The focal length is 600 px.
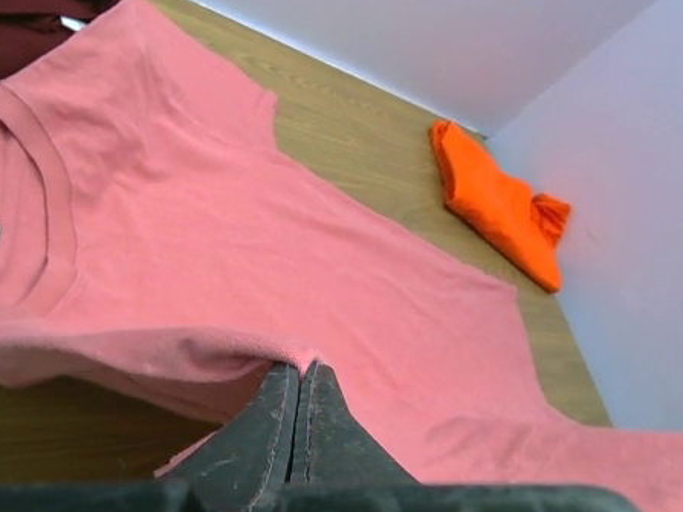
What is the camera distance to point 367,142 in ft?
2.553

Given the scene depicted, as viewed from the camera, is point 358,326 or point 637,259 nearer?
point 358,326

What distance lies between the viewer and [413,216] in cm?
75.3

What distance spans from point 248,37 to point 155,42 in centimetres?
14.9

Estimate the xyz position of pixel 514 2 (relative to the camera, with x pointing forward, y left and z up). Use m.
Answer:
(0.831, -0.230, 0.337)

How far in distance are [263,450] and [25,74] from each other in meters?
0.400

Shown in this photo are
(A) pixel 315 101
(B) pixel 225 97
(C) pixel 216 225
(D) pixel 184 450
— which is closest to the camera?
(D) pixel 184 450

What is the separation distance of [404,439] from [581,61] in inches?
28.43

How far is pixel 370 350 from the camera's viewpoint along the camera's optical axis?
1.841 ft

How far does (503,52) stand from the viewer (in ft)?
2.984

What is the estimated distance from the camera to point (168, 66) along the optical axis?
596 millimetres

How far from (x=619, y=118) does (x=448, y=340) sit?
0.482 metres

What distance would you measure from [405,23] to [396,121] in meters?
0.127

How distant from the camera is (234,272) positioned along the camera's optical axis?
0.503 meters

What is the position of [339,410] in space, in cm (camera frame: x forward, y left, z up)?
(10.5, 0.0, -2.8)

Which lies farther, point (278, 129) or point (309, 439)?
point (278, 129)

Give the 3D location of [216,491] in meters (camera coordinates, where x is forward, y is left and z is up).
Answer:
(0.069, 0.015, -0.028)

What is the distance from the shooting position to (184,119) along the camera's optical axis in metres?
0.541

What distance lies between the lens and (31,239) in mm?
392

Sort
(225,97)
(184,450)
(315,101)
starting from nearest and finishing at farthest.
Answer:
(184,450) → (225,97) → (315,101)

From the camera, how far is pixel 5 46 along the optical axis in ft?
1.283

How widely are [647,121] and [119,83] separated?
2.414ft

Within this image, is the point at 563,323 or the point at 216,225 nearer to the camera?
the point at 216,225
